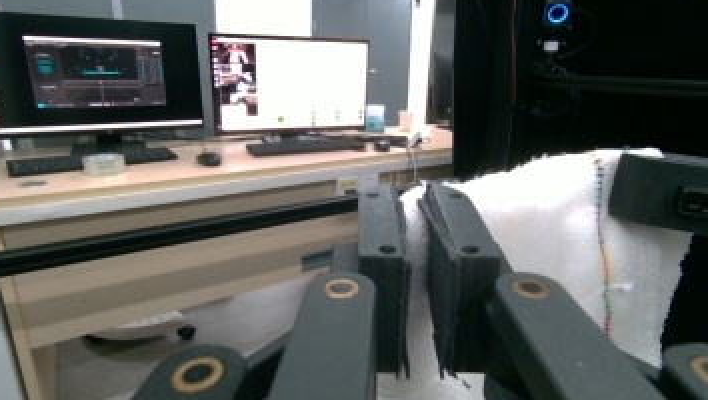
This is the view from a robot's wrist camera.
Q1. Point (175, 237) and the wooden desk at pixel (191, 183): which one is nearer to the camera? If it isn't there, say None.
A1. Point (175, 237) sits closer.

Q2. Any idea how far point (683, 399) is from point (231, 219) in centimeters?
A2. It comes to 98 cm.

